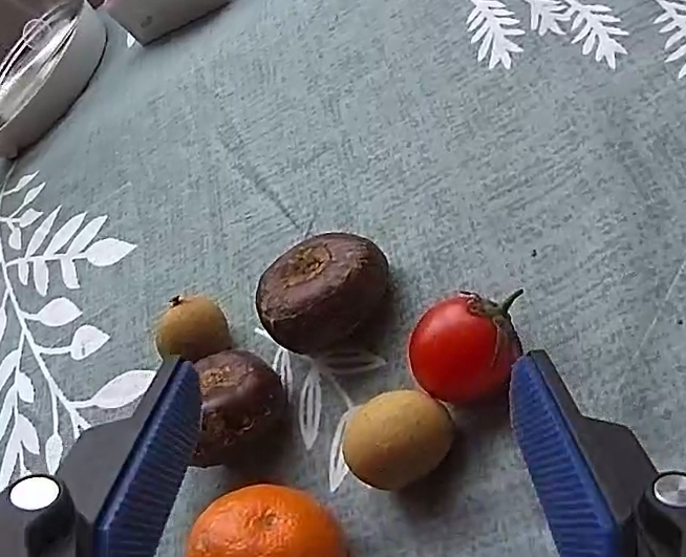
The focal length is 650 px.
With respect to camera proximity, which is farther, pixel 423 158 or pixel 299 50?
pixel 299 50

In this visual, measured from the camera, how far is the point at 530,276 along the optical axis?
0.583 ft

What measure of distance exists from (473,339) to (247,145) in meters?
0.167

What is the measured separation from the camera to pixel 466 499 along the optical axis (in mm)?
156

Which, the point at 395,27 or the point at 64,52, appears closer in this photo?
the point at 395,27

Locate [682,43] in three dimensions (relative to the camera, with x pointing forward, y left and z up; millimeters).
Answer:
(179, -111, 74)

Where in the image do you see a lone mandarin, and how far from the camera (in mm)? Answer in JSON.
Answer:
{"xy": [268, 555], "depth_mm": 146}

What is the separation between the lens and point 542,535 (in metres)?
0.141

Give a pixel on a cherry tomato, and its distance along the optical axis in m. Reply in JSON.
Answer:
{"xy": [461, 349], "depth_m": 0.157}

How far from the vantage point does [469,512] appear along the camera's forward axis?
154 mm

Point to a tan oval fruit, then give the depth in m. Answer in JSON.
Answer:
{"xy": [399, 440], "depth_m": 0.154}

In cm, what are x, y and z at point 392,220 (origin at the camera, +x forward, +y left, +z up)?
(21.6, -1.7, 1.9)

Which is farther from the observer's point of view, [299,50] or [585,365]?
[299,50]

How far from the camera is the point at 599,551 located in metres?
0.074

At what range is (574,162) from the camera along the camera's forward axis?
0.184 meters

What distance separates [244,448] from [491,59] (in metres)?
0.161

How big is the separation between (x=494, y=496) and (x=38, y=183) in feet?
1.238

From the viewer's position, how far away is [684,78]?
0.570 ft

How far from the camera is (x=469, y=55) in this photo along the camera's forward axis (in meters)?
0.234

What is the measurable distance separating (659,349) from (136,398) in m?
0.193
